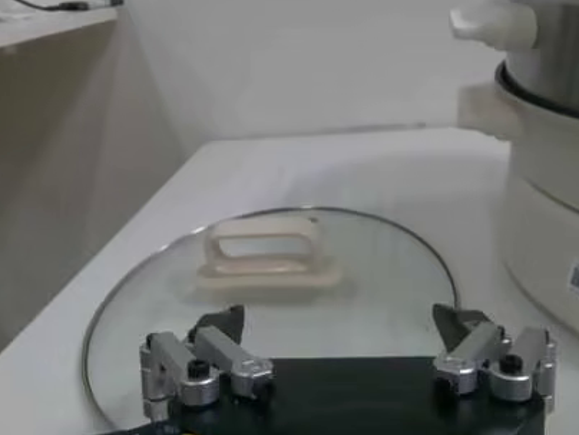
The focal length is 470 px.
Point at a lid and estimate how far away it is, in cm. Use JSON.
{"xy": [308, 290], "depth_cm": 37.5}
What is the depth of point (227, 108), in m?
0.71
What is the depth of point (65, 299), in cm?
41.1
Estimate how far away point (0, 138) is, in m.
0.79
